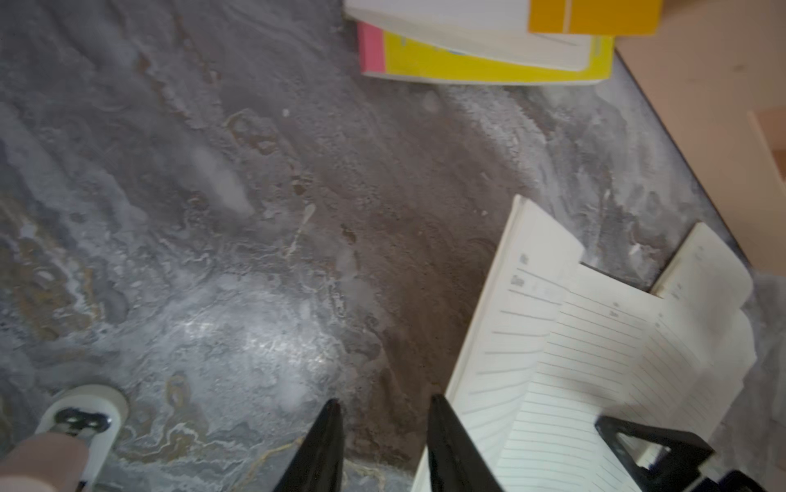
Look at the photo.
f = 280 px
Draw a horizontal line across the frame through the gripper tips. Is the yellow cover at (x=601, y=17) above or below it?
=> In the frame, the yellow cover at (x=601, y=17) is above the gripper tips.
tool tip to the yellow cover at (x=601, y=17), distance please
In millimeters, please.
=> 182 millimeters, roughly.
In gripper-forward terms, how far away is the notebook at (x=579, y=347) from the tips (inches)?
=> Close to 4.2 inches.
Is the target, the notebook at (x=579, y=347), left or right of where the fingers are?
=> It's right for the notebook at (x=579, y=347).
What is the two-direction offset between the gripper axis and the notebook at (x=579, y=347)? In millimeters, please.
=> Move the gripper 160 millimeters right and 81 millimeters down.
